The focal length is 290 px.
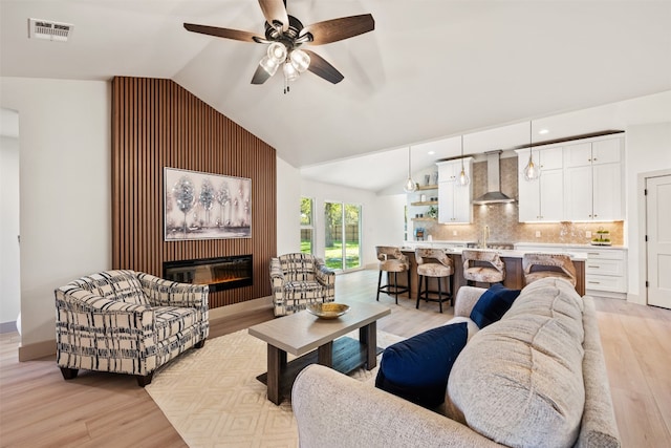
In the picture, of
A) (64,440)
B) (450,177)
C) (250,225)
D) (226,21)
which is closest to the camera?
(64,440)

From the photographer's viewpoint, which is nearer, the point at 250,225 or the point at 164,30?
the point at 164,30

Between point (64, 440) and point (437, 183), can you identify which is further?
point (437, 183)

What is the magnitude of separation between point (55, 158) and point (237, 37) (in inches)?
93.3

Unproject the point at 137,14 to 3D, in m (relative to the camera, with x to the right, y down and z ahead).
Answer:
(-1.61, -1.70, 2.39)

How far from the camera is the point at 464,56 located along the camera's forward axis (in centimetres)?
265

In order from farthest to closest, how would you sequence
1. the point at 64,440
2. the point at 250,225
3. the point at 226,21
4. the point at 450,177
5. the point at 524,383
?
the point at 450,177
the point at 250,225
the point at 226,21
the point at 64,440
the point at 524,383

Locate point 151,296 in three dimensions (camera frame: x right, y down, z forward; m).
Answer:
(-1.94, 0.76, 3.10)

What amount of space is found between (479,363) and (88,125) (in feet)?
13.6

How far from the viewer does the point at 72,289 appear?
2453 mm

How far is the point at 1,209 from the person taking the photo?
3.53 m

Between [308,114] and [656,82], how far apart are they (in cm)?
343

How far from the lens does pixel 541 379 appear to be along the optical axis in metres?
0.73

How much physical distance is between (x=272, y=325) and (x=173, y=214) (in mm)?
2279

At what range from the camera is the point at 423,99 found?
3.23 meters

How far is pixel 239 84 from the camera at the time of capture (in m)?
3.52

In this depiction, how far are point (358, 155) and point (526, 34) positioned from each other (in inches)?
105

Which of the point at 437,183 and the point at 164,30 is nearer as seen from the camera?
the point at 164,30

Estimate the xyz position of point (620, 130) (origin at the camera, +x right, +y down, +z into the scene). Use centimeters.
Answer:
(488, -160, 503)

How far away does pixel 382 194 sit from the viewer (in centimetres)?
922

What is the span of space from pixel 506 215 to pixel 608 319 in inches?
117

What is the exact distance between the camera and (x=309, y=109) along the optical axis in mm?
3768

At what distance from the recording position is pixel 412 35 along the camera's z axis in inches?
101
